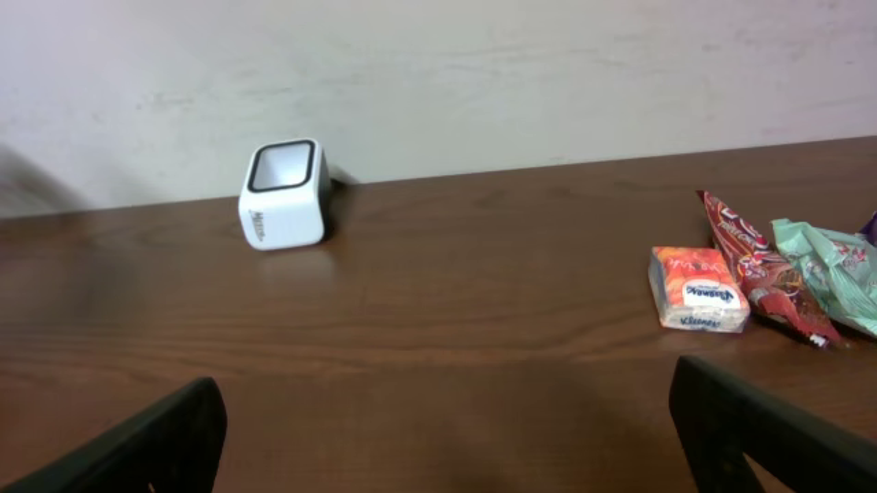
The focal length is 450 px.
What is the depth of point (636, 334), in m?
0.324
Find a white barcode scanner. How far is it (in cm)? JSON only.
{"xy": [288, 185], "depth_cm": 49.6}
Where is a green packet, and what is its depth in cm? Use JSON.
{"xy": [832, 255], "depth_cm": 31.0}
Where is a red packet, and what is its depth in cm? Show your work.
Location: (769, 280)
Edges: (709, 223), (828, 341)
Span in the image = √((828 − 709)² + (341 − 223)²) = 168 px
True span ≈ 13.1 cm
Depth = focal length × true span ÷ span in the image = 450 × 13.1 ÷ 168 = 35.1 cm
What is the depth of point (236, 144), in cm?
61.3
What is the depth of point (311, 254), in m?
0.482
